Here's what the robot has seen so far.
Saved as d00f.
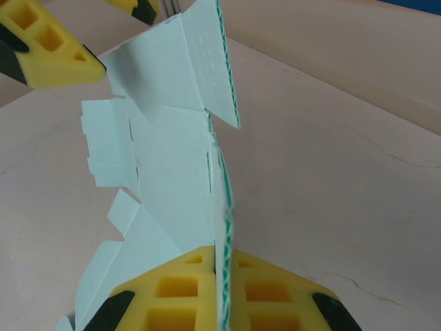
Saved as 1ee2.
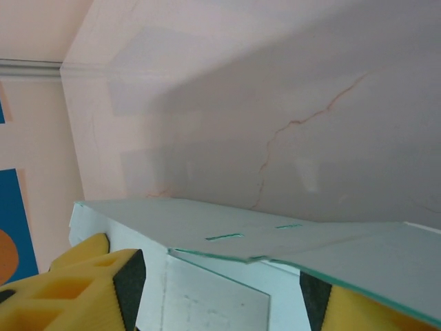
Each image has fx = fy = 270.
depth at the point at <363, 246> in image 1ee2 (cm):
9.2
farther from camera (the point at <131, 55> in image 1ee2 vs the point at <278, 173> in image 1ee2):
point at <131, 55> in image 1ee2
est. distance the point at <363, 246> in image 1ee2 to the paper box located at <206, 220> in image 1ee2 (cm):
8.5
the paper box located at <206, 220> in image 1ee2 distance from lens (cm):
15.5
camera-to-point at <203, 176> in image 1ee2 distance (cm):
25.0
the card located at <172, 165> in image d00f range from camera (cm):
16.8
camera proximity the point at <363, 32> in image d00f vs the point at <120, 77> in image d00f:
point at <120, 77> in image d00f
